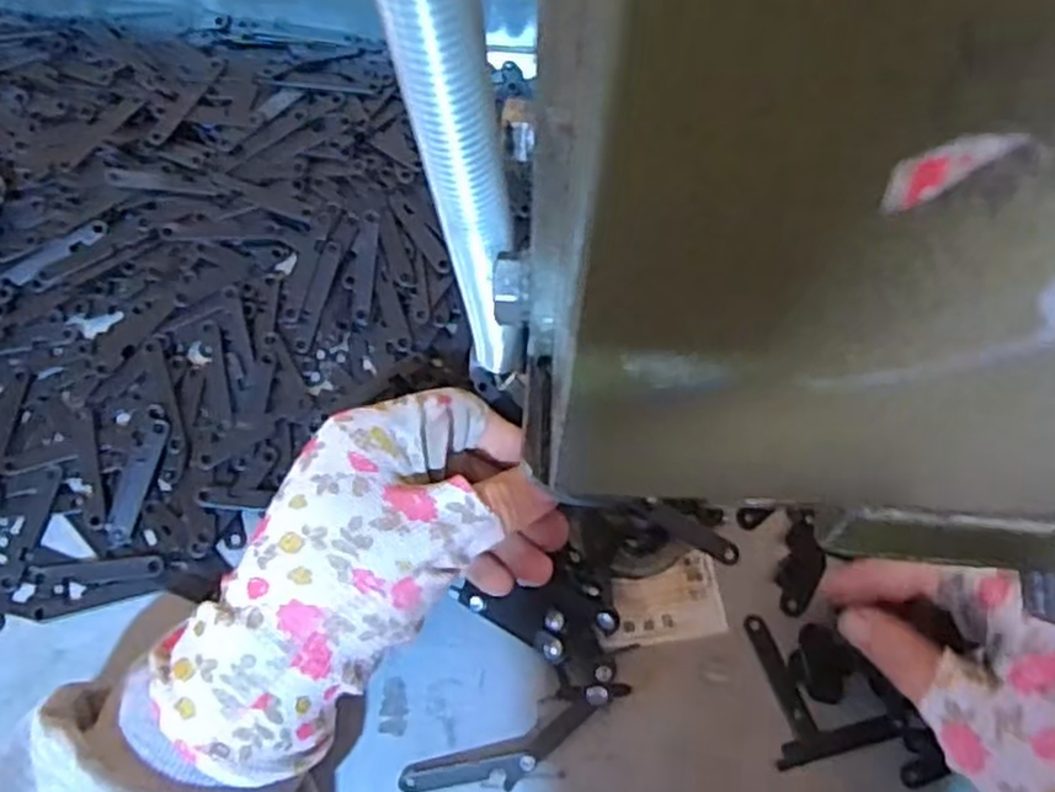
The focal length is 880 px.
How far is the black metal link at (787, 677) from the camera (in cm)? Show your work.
Edge pixels: (758, 615), (801, 751)
True size ≈ 5.6 cm
Size in the image = √((801 − 758)² + (751 − 615)²) = 143 px
Distance = focal length × true size ÷ size in the image = 880 × 5.6 ÷ 143 = 34.5 cm
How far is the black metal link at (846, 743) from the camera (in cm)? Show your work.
Edge pixels: (775, 760), (899, 725)
True size ≈ 4.9 cm
Size in the image = √((899 − 775)² + (760 − 725)²) = 129 px
Distance = focal length × true size ÷ size in the image = 880 × 4.9 ÷ 129 = 33.4 cm
